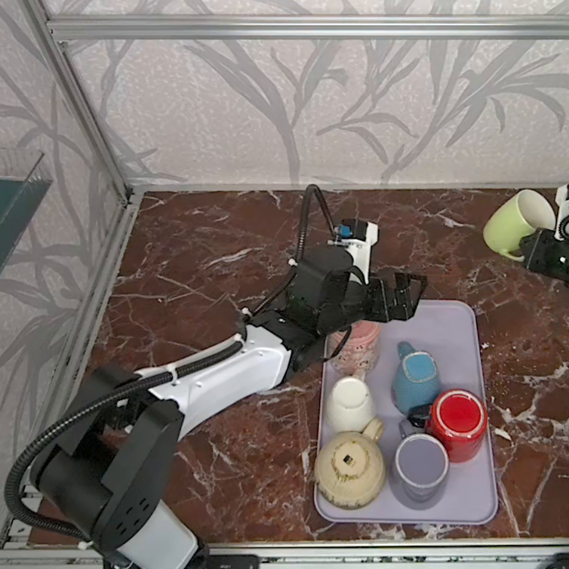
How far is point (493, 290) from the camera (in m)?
1.073
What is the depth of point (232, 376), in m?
0.556
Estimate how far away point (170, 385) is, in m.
0.500
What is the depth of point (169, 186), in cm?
127.5
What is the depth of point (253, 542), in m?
0.792
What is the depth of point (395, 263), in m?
1.109
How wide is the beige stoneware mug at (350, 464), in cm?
10.0
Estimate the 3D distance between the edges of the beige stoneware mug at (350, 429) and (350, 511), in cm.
10.7
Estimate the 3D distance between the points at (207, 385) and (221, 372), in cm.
2.6
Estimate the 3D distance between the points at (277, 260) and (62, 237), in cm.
40.7
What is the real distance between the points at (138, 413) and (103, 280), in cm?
70.5
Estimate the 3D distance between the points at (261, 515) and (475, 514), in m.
0.312
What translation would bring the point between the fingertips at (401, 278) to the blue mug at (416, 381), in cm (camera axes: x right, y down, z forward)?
2.2, 15.2, -3.0
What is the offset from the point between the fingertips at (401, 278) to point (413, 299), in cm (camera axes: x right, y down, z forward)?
1.4, 2.4, -6.8
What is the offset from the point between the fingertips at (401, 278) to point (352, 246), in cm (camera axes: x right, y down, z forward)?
-7.5, -5.2, -8.4
